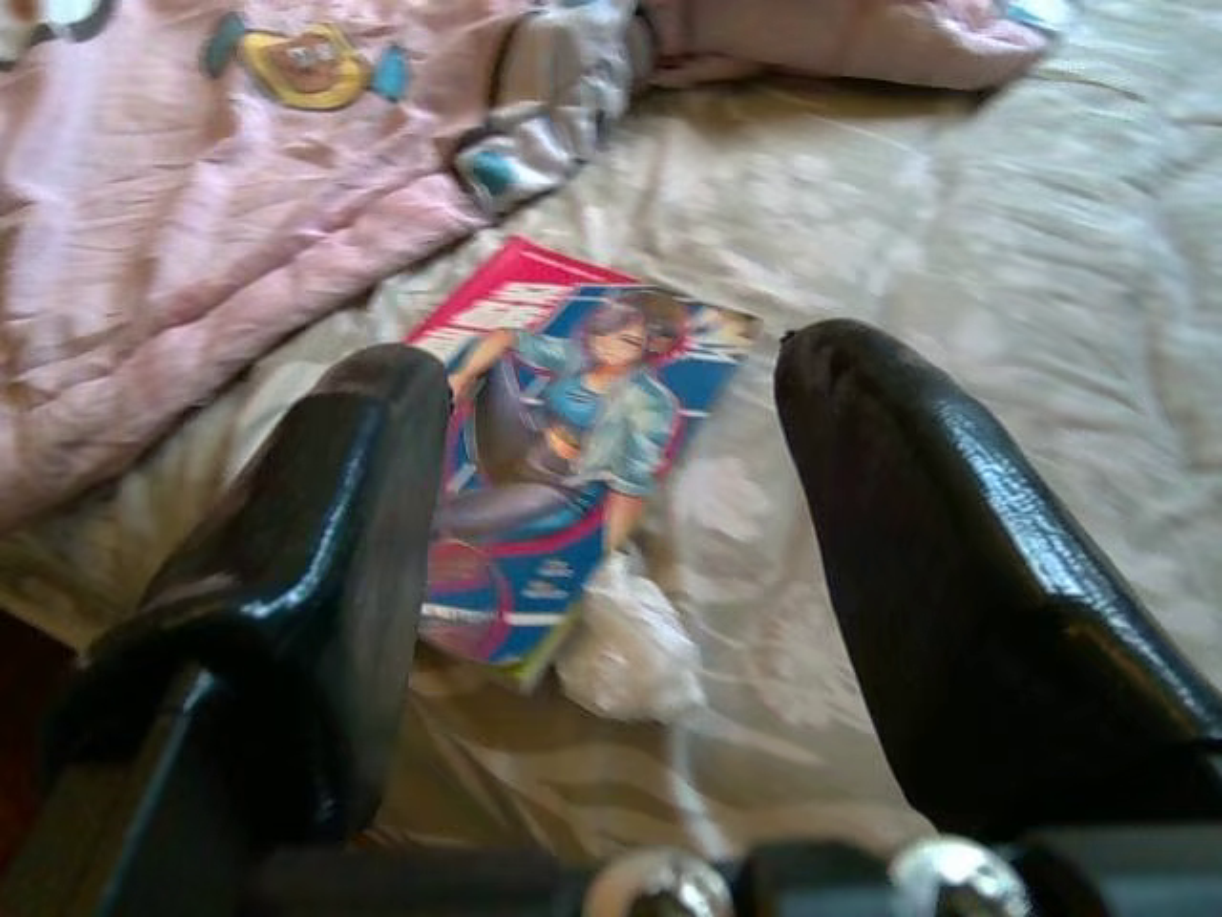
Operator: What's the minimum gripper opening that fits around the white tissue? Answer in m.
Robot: 0.048
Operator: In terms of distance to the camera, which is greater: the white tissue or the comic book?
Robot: comic book
